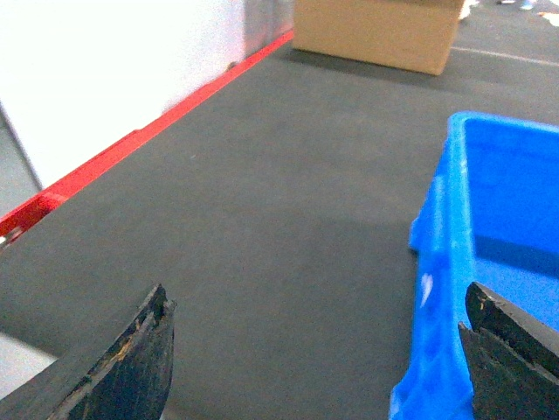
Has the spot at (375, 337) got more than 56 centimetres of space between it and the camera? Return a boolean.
False
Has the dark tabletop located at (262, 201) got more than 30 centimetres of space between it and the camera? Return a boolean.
True
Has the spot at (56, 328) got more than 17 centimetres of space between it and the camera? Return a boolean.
True
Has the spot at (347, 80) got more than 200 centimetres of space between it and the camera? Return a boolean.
False
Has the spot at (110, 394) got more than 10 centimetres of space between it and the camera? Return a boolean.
False
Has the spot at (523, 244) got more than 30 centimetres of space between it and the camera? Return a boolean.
True
